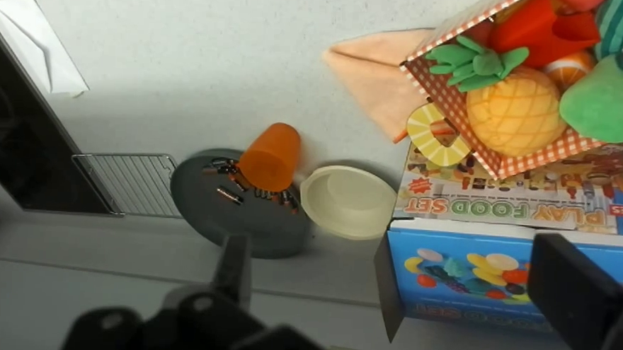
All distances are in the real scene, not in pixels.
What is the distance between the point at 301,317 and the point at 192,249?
300 mm

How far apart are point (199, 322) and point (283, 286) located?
0.814 meters

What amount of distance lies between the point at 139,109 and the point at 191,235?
31.7cm

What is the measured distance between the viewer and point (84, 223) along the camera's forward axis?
1153 millimetres

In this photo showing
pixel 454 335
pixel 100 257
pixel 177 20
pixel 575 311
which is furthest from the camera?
pixel 100 257

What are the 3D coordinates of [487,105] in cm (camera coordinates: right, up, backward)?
(17.3, 6.8, -52.2)

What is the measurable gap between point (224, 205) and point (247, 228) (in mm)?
61

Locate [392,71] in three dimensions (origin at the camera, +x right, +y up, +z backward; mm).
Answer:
(96, 123, -626)

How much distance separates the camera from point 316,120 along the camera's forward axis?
744 millimetres

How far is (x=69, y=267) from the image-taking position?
1.089 metres

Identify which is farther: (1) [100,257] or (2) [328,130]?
(1) [100,257]

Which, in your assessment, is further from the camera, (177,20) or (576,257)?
(177,20)

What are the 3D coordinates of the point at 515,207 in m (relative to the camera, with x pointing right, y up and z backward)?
(0.215, -0.035, -0.562)

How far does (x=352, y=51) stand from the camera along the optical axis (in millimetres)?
637

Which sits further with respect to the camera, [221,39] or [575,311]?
[221,39]

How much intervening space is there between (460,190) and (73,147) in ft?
2.357

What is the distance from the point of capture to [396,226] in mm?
583

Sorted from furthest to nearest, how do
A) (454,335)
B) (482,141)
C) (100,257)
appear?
1. (100,257)
2. (454,335)
3. (482,141)

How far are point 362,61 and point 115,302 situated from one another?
0.683 m

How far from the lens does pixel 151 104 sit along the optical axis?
0.822 meters

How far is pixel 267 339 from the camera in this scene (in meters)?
0.094

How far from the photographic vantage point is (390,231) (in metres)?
0.585

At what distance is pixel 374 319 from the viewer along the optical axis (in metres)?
0.811
